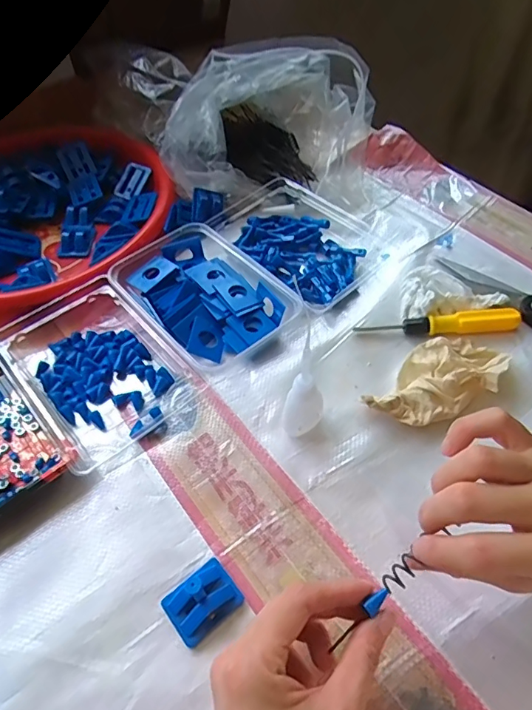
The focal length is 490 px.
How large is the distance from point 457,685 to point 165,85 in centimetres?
59.6

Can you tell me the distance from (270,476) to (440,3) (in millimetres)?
1416

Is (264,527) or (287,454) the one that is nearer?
(264,527)

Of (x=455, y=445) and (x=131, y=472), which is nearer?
(x=455, y=445)

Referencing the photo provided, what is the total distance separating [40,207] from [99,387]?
27.5 cm

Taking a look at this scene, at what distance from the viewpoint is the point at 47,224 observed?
0.559 meters

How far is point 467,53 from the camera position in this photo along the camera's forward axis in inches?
52.25

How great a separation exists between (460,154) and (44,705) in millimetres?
1798

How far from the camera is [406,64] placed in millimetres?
1505

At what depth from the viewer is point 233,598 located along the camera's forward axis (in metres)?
0.310

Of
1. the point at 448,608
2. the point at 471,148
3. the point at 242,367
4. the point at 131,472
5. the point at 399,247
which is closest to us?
the point at 448,608

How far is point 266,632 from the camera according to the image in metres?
0.235

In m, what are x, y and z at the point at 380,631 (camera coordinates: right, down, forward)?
(0.061, 0.146, 0.257)

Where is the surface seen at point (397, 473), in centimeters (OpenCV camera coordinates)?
(9.8, 8.9, 36.4)

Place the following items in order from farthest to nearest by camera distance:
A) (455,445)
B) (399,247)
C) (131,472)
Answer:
(399,247)
(131,472)
(455,445)

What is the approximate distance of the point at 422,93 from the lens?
1.542m

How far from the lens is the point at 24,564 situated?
0.334m

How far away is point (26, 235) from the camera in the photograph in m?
0.541

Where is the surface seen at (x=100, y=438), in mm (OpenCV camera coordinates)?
(-134, 68, 391)

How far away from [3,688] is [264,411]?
0.244 m

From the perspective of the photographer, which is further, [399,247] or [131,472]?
[399,247]

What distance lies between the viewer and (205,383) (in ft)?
1.369

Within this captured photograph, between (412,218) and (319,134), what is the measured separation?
14.6 cm
